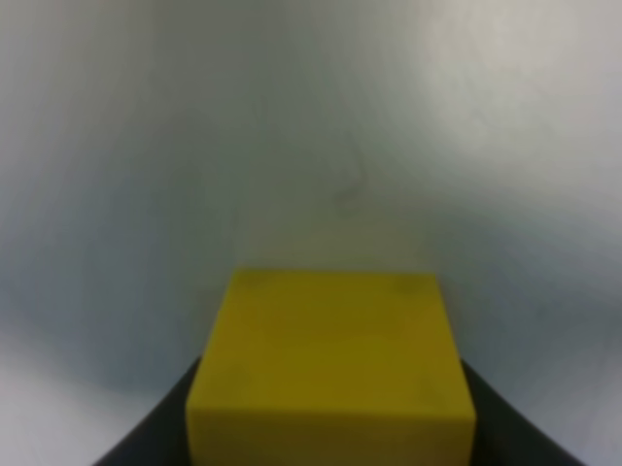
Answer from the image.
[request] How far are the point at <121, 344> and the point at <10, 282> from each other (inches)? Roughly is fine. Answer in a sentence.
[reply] As the crow flies, the point at <121, 344> to the point at <10, 282> is 1 in.
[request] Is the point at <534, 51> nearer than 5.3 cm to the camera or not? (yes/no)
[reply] No.
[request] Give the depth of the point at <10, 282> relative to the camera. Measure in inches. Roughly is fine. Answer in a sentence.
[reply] Looking through the camera, the point at <10, 282> is about 5 in away.
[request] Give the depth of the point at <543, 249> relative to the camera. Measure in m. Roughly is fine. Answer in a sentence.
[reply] Seen from the camera, the point at <543, 249> lies at a depth of 0.11 m.
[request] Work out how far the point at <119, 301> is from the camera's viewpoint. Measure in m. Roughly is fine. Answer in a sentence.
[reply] Relative to the camera, the point at <119, 301> sits at a depth of 0.12 m.
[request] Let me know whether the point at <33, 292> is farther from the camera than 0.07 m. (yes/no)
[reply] Yes.
